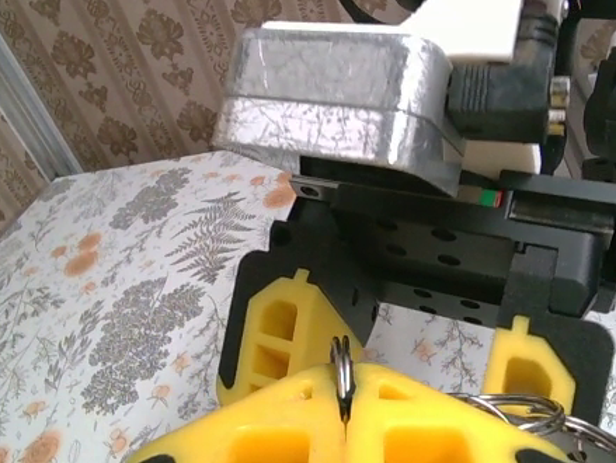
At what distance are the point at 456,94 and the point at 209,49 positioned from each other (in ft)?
2.271

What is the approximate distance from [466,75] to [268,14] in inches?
25.37

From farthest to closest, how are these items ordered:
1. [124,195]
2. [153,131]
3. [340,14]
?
[153,131], [124,195], [340,14]

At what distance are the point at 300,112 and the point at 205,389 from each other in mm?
382

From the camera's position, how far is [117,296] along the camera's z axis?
56.8 cm

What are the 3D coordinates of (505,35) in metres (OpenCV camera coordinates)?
(0.034, -0.034, 0.090)

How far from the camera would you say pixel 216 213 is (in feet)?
2.091

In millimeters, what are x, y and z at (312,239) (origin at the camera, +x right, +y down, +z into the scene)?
(1, 2, 155)

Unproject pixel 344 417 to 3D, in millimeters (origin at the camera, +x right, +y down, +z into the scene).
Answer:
(5, 25, 74)

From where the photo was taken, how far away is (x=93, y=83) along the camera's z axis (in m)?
0.797

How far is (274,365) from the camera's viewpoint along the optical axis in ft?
0.513

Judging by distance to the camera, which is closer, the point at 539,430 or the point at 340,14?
the point at 539,430

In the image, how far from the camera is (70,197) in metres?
0.779

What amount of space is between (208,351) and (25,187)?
0.537 meters

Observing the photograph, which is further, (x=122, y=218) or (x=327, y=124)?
(x=122, y=218)

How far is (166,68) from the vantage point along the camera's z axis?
2.489 feet

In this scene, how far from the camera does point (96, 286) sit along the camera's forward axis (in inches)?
23.32

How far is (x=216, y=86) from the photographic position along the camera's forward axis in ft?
2.504

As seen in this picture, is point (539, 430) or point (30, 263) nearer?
point (539, 430)

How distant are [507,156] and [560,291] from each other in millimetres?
35

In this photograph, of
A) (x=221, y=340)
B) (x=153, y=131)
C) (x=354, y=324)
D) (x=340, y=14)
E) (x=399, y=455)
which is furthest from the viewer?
(x=153, y=131)

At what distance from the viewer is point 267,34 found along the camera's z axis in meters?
0.100

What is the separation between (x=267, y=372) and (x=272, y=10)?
24.13 inches
